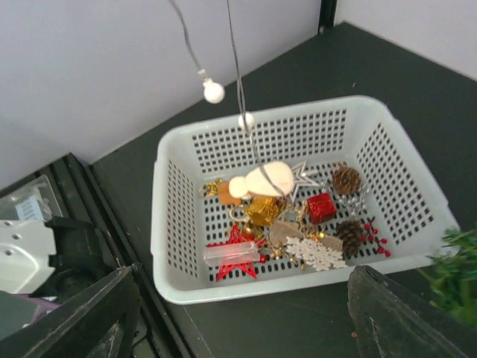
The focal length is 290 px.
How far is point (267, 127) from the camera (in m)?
0.466
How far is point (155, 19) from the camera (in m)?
0.532
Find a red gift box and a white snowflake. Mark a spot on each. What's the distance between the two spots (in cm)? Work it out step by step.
Red gift box: at (321, 207), depth ≈ 42.5 cm
White snowflake: at (313, 253), depth ≈ 38.7 cm
Offset in the image plane ≈ 6.2 cm
Depth offset = 42.5 - 38.7 = 3.8 cm
Total distance = √(offset in the image plane² + depth offset²) = √(6.2² + 3.8²) = 7.3 cm
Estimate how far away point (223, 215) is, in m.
0.478
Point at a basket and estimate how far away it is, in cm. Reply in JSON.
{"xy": [168, 216], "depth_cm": 38.5}
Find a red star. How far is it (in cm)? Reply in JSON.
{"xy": [247, 269], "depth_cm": 41.8}
